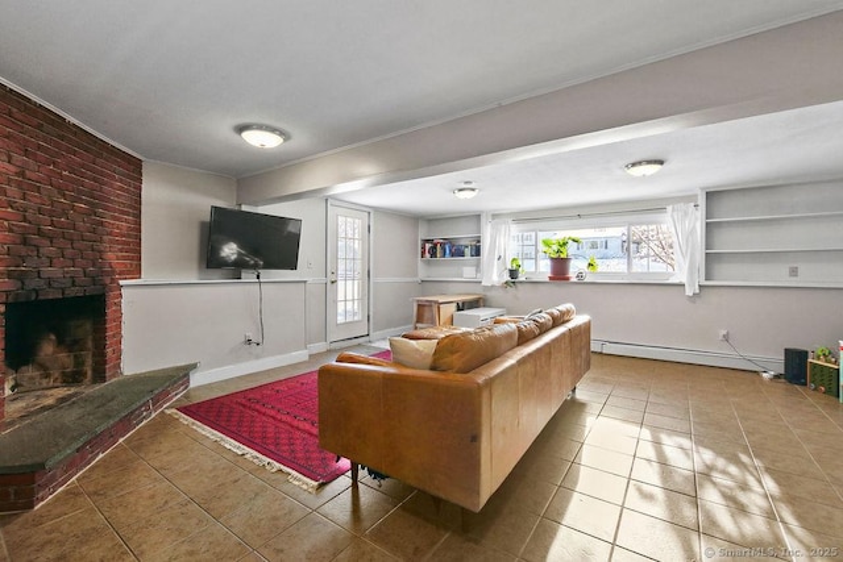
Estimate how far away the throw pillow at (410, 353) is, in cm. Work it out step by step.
Edge pixels: (389, 345), (435, 348)
Physical size ≈ 23.9 cm
Size in pixels = √((435 - 389)² + (348 - 345)²) = 46 px
Focal length ≈ 360 px
Distance = focal length · physical size / size in pixels = 360 · 23.9 / 46 = 187.0 cm
